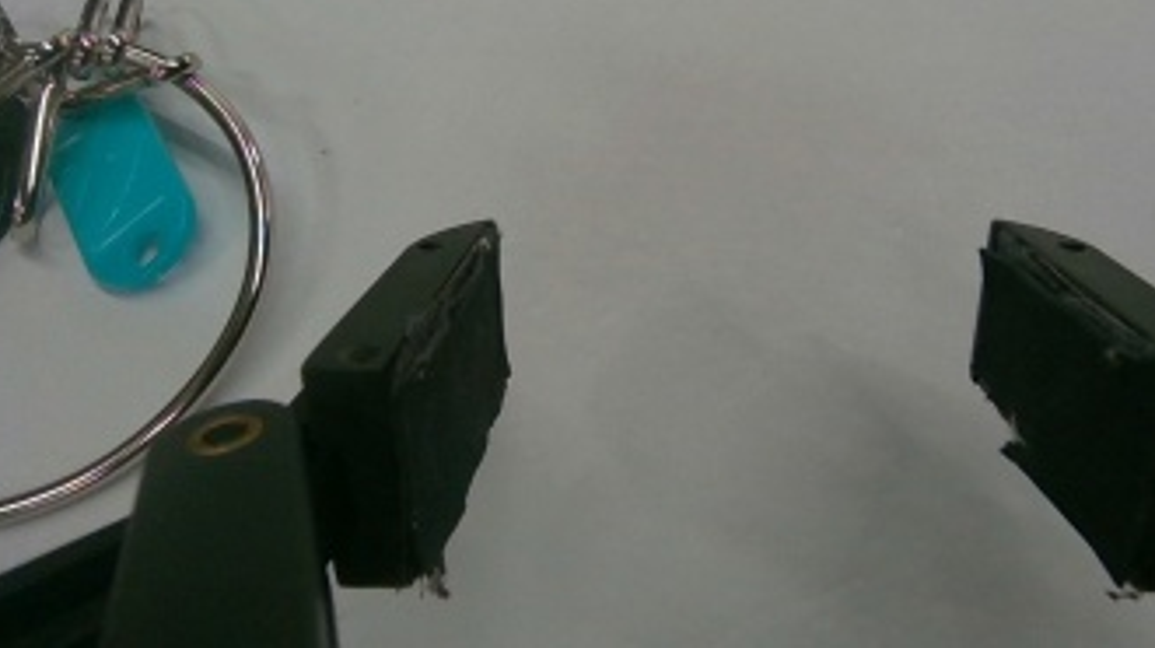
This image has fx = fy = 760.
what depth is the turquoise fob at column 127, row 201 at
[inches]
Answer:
5.4
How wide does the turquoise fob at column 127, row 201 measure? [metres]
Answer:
0.020
